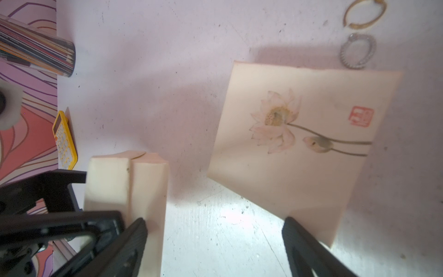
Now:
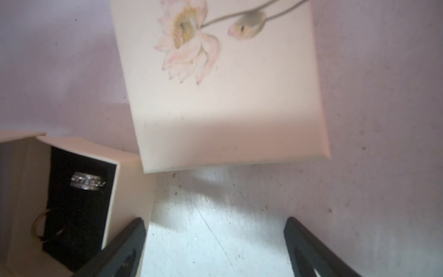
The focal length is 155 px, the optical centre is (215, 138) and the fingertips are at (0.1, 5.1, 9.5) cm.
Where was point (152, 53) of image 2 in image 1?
[247, 116]
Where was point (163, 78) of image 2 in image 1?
[247, 134]
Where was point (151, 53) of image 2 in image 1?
[246, 115]
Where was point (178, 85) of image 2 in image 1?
[255, 145]
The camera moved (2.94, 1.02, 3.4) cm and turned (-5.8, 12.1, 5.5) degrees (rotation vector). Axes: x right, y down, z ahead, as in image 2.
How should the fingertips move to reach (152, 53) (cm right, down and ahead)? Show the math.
Match in image 1: (247, 116)
Lens distortion: small
Corrected for the turn = (247, 116) rotated by (5.8, -12.1, -5.5) degrees = (211, 99)
Disparity in x = 211 - 152 = 59 px
Pixels from centre = 211 - 215 = -4 px
Depth = (focal length * move right - pixels from centre * move ahead) / disparity = (155 * 2.94 - (-4) * 3.4) / 59 = (455.7 - (-13.6)) / 59 = 469.3 / 59 = 8.0 cm
Right of the camera: about -3.2 cm
Down from the camera: about -4.1 cm
Offset = (right, down, depth) - fingertips = (-3.2, -4.1, 8.0) - (0.1, 5.1, 9.5) = (-3.3, -9.2, -1.5) cm
Would closing now pinch that exact spot? no
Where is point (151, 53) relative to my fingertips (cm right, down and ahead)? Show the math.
Match in image 1: (246, 115)
Lens distortion: small
Corrected for the turn = (246, 115) rotated by (5.8, -12.1, -5.5) degrees = (210, 98)
Disparity in x = 210 - 151 = 59 px
Pixels from centre = 210 - 215 = -5 px
Depth = (focal length * move right - pixels from centre * move ahead) / disparity = (155 * 2.94 - (-5) * 3.4) / 59 = (455.7 - (-17)) / 59 = 472.7 / 59 = 8.0 cm
Right of the camera: about -3.3 cm
Down from the camera: about -4.1 cm
Offset = (right, down, depth) - fingertips = (-3.3, -4.1, 8.0) - (0.1, 5.1, 9.5) = (-3.4, -9.2, -1.5) cm
Would closing now pinch that exact spot? no
